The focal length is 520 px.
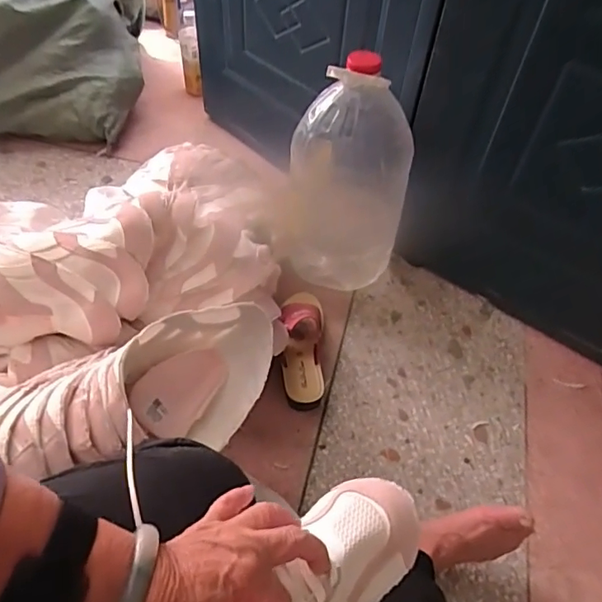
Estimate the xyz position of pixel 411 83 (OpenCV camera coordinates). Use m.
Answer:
(0.175, -0.346, 0.830)

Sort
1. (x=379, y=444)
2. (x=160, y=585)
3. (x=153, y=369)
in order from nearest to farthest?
(x=160, y=585), (x=153, y=369), (x=379, y=444)

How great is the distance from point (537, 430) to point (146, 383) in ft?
2.038

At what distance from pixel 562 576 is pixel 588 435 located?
22.8cm

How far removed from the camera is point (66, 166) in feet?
3.903

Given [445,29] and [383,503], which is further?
[445,29]

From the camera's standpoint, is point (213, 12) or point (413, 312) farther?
point (213, 12)

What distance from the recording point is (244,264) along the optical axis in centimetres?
74.2

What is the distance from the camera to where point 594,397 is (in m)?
0.881

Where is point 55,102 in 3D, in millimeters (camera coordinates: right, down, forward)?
(-557, -450, 1161)

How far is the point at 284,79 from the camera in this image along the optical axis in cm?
106.8

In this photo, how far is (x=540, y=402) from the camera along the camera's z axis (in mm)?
874

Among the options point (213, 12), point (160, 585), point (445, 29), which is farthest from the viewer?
point (213, 12)

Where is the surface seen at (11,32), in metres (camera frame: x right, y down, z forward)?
(-0.629, -0.584, 1.112)

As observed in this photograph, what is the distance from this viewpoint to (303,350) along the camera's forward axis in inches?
34.63

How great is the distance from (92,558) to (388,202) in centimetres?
73.3

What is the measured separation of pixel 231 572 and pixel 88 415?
0.298 m

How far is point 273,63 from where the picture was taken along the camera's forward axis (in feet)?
3.417

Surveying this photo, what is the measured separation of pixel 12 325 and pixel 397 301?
2.140 feet

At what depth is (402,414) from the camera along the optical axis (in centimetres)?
84.7

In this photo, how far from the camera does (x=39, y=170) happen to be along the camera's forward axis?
1.166 meters

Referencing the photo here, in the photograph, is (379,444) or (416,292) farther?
(416,292)

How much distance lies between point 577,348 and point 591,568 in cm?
38.0
